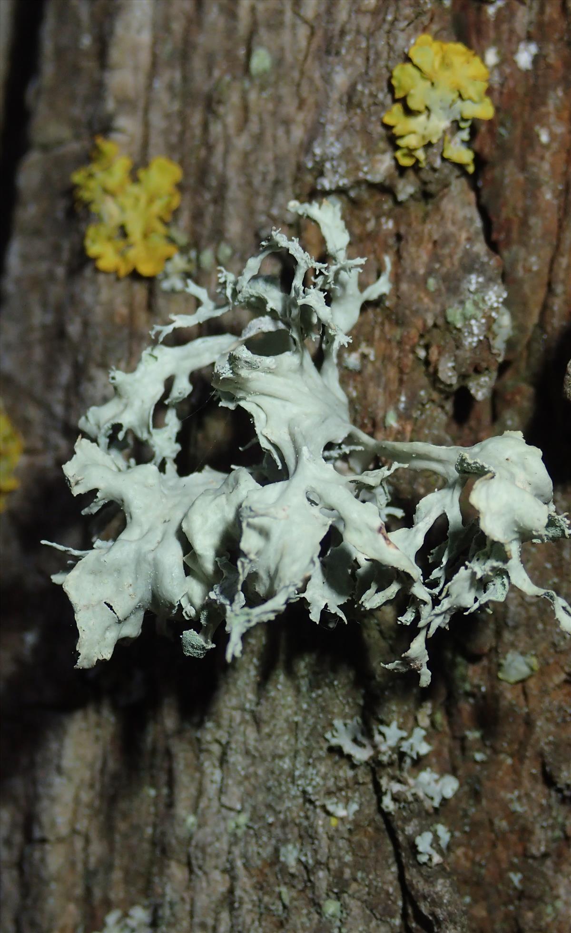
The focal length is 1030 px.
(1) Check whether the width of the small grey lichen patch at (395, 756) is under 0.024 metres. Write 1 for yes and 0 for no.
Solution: 1
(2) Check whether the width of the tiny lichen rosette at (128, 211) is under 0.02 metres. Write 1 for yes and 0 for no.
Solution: 1
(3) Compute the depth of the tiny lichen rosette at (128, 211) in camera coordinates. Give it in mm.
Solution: ~92 millimetres
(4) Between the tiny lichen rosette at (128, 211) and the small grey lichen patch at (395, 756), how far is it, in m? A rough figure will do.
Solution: ~0.05 metres
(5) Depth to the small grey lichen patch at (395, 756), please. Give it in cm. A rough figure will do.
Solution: ~8 centimetres
